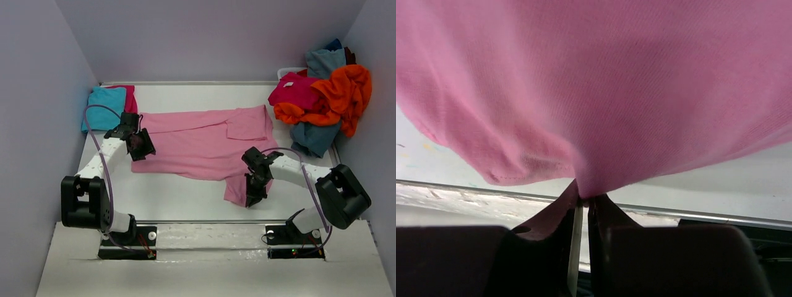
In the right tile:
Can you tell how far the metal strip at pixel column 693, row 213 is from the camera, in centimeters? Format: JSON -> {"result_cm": 18.5}
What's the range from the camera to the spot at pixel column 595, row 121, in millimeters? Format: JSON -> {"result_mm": 93}
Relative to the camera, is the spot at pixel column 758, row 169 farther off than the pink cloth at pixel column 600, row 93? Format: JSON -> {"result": true}
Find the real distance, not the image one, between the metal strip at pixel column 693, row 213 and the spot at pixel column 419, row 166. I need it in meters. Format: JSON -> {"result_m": 0.222}
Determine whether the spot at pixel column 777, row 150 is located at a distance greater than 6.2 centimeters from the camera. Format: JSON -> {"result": true}
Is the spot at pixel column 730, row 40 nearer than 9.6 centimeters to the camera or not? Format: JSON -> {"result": true}
